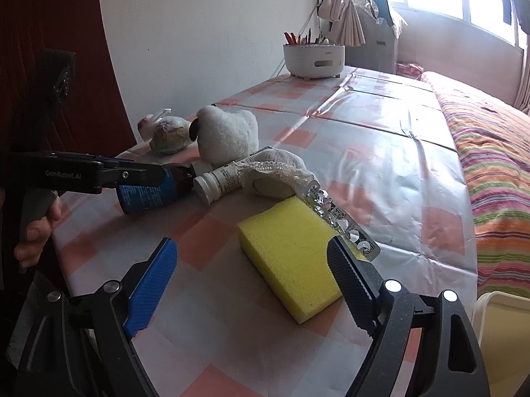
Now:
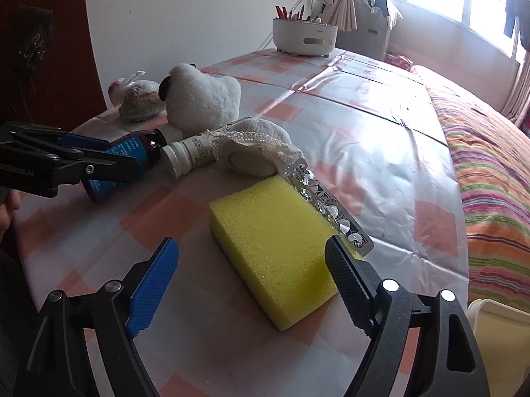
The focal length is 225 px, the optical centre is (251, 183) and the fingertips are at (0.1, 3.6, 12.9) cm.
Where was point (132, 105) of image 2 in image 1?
[162, 140]
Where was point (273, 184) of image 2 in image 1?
[290, 204]
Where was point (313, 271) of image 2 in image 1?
[325, 272]
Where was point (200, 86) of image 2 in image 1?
[227, 124]
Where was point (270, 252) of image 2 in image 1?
[288, 258]
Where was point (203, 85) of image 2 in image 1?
[229, 123]
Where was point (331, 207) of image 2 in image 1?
[342, 220]
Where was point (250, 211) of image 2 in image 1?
[271, 227]
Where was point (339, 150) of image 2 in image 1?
[351, 169]
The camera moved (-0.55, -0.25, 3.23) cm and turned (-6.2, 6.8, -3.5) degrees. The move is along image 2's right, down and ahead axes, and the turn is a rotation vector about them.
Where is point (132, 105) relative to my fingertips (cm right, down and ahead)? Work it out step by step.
Match in image 1: (162, 140)
Lens distortion: too large to triangulate
Depth ≈ 27.3 cm
Right of the camera ≈ -16.9 cm
Down from the camera ≈ -11.1 cm
Offset = (right, down, depth) - fingertips = (-16.9, -11.1, 27.3) - (0.1, 3.6, 12.9) = (-17.0, -14.7, 14.4) cm
If I closed now, would that point be between the fingertips? no
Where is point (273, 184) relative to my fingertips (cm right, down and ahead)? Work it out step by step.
Match in image 1: (290, 204)
Lens distortion: too large to triangulate
Depth ≈ 15.8 cm
Right of the camera = (x - centre x) · depth / focal length = (273 - 251) · 15.8 / 225 = 1.5 cm
Down from the camera = (y - centre y) · depth / focal length = (184 - 183) · 15.8 / 225 = 0.1 cm
Offset = (right, down, depth) - fingertips = (1.5, 0.1, 15.8) - (0.1, 3.6, 12.9) = (1.4, -3.5, 2.9) cm
If I closed now, would that point be between the fingertips? no
